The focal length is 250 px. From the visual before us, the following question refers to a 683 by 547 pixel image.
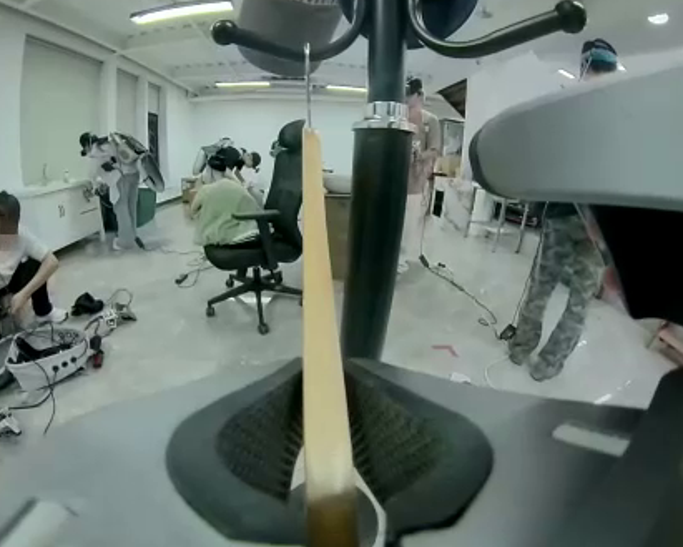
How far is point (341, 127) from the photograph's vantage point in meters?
4.25

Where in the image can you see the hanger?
(321, 363)

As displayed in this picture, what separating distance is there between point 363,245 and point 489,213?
153.50 inches

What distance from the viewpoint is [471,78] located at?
3.22 m

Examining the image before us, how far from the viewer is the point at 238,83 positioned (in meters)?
3.96

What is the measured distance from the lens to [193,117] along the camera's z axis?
13.753ft

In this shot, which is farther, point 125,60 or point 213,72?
point 213,72

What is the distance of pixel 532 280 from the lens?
1.15 meters

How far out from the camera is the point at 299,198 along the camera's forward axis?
4.572 feet

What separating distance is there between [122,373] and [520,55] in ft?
17.61

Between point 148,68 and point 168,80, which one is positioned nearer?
point 148,68

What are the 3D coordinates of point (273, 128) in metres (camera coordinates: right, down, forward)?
(-1.314, -2.804, 4.271)

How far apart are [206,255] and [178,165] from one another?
4.48m

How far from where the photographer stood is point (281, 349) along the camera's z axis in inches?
52.41

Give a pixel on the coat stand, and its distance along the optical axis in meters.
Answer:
(371, 200), 0.202 meters

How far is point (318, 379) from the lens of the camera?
9.1 cm

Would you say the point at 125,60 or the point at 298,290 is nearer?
the point at 298,290

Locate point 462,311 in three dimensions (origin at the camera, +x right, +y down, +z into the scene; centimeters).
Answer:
(88.5, 29.3, 177.2)

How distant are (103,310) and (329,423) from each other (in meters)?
2.08
